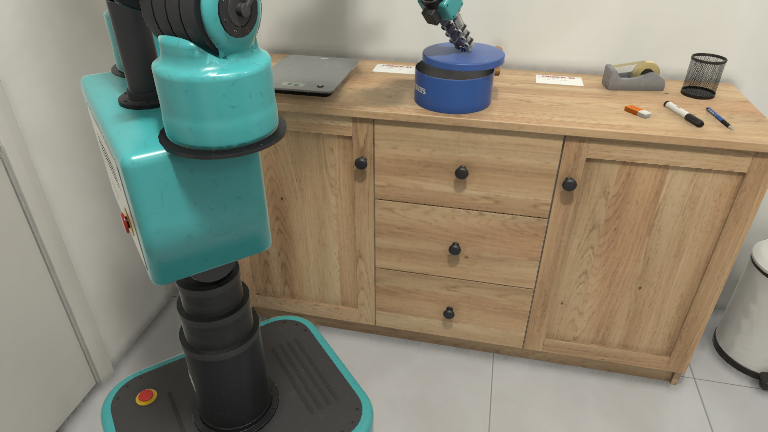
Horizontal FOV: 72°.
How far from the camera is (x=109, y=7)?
0.744 meters

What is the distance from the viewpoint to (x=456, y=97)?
1260mm

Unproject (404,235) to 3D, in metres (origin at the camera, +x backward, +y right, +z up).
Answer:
(-1.494, 0.057, -0.055)

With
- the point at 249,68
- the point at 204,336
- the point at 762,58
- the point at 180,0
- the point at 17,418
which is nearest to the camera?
the point at 180,0

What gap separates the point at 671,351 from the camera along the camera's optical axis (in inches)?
59.69

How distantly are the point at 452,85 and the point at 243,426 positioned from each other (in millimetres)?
905

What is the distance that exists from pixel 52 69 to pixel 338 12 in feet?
2.576

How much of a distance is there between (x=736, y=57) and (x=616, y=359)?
904mm

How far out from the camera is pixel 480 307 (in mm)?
1573

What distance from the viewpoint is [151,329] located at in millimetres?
1788

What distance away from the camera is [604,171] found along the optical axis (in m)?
1.280

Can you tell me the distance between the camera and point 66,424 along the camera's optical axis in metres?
1.477

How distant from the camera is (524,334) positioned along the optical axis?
159.2 centimetres

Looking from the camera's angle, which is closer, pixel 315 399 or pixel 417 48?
pixel 315 399

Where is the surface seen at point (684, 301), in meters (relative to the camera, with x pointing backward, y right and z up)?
(-1.423, 0.802, -0.228)

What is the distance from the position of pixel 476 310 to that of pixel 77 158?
1180 mm

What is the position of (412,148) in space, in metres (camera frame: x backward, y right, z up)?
(-1.348, 0.072, 0.171)

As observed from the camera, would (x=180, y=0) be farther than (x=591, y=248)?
No

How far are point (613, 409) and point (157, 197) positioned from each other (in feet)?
4.540

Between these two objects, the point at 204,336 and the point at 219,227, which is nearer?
the point at 219,227

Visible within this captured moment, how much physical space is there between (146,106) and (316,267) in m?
0.912

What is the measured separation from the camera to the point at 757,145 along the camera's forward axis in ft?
3.788

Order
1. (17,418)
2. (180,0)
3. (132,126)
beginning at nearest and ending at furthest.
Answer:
(180,0) → (132,126) → (17,418)
